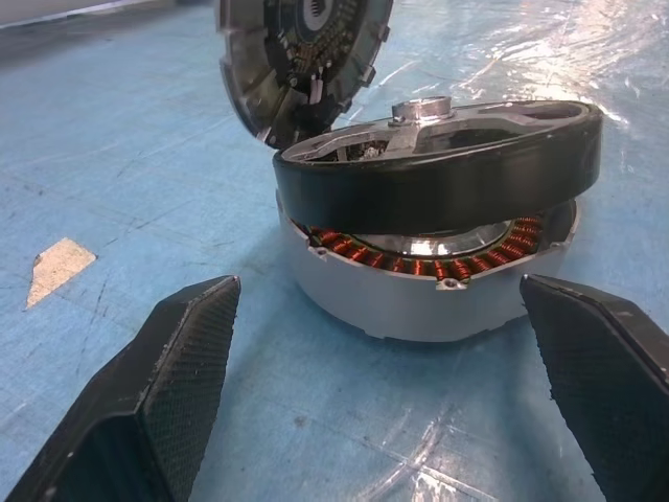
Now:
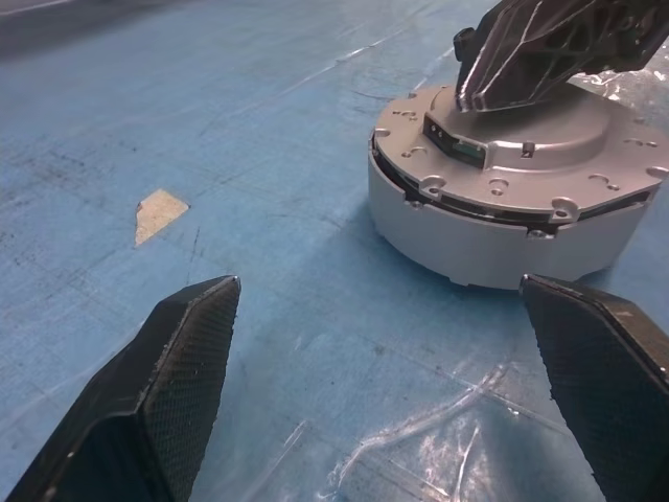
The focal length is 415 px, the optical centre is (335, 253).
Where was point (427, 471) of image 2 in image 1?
out of view
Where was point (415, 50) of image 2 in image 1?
hidden
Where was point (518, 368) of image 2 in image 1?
[454, 432]
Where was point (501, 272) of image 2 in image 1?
[429, 325]
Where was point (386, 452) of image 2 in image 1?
out of view
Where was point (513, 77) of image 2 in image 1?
moved
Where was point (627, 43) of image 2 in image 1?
moved
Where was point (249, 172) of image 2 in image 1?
[168, 214]
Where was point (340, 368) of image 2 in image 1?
[253, 448]
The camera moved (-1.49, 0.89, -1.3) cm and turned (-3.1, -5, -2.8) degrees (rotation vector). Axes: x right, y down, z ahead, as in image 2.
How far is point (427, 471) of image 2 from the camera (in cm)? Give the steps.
In image 1: out of view, so can't triangulate
Estimated depth ~ 9.9 cm
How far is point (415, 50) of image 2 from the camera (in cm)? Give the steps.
In image 1: hidden, so can't triangulate
Estimated depth ~ 31.0 cm
